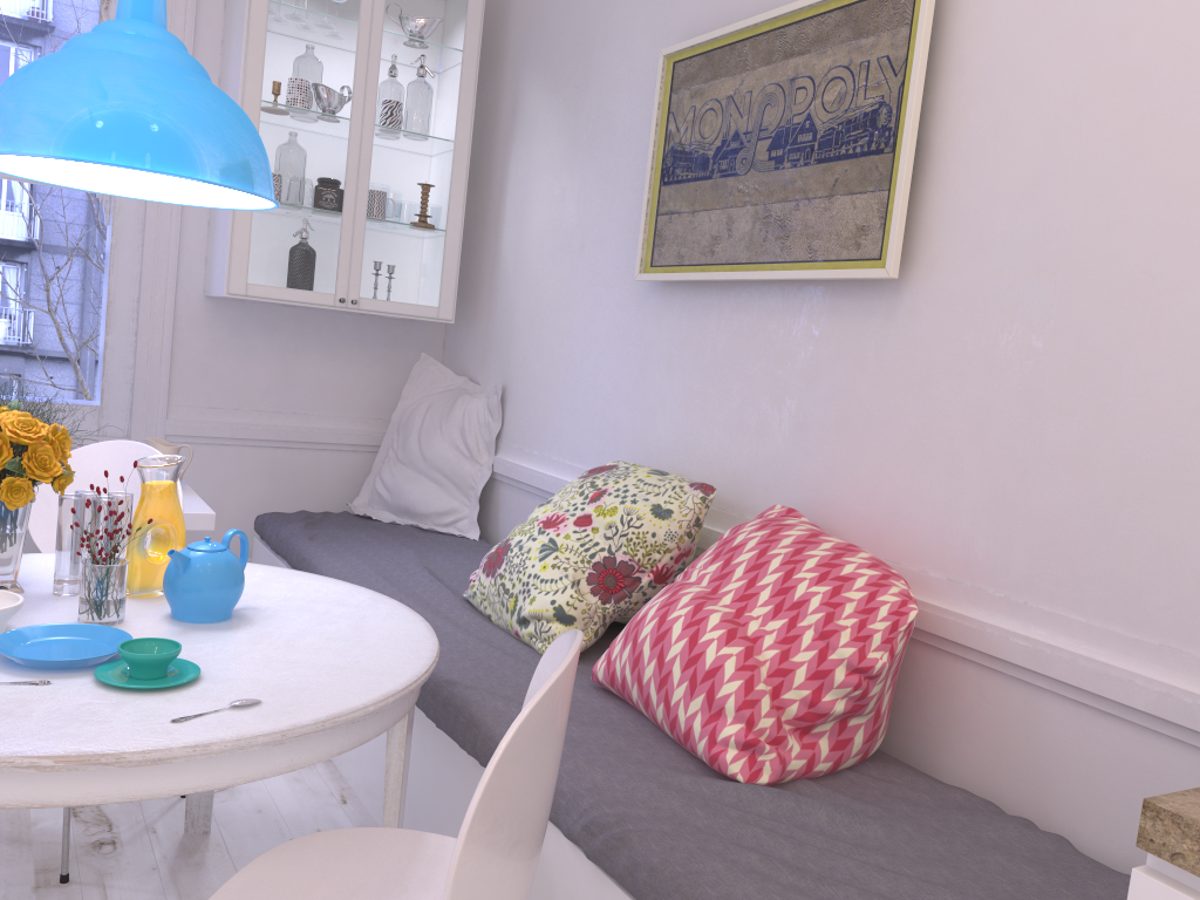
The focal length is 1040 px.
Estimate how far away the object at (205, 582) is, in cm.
189.8
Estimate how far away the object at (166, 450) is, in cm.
324.7
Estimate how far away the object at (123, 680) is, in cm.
155.4
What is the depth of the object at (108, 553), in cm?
178.4
